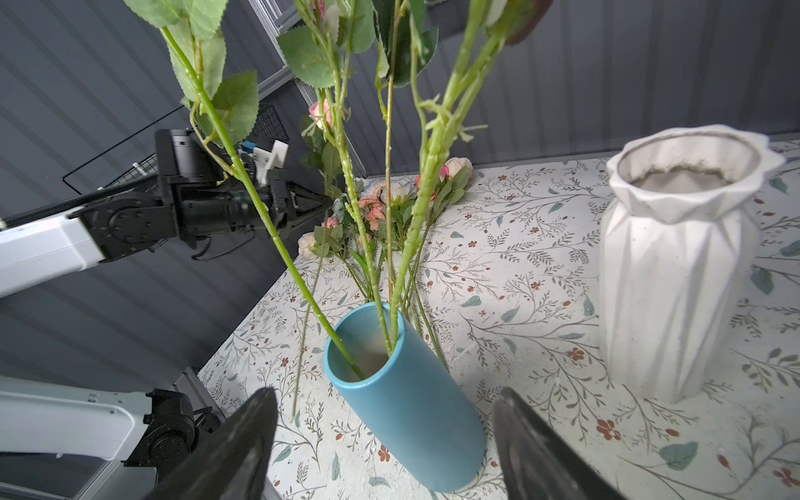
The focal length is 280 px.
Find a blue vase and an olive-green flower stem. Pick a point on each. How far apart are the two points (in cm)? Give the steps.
Blue vase: pixel (409, 401), depth ≈ 20.9 cm
Olive-green flower stem: pixel (187, 68), depth ≈ 16.0 cm
Difference in the image plane ≈ 24.3 cm
Depth difference = 20.9 − 16.0 = 4.9 cm
Distance = √(difference in the image plane² + depth difference²) = √(24.3² + 4.9²) = 24.8 cm
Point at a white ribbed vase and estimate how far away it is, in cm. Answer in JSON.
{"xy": [679, 233], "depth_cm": 16.7}
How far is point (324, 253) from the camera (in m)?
0.714
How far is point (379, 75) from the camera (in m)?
0.177
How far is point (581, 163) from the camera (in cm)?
55.0
